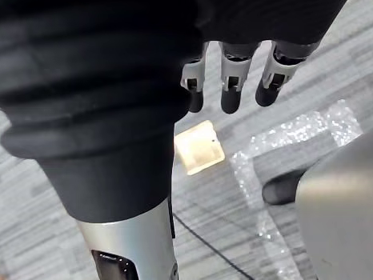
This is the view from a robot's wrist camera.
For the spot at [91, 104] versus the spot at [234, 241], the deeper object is the spot at [234, 241].
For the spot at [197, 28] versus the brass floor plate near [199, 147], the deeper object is the brass floor plate near [199, 147].
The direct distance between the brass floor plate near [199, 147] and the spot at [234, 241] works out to 26.0 centimeters.
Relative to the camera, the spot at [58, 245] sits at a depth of 78.1 centimeters.
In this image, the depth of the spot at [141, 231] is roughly 6.1 centimeters.
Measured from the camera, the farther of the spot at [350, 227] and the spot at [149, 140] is the spot at [350, 227].
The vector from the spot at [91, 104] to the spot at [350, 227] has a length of 13.7 centimeters.
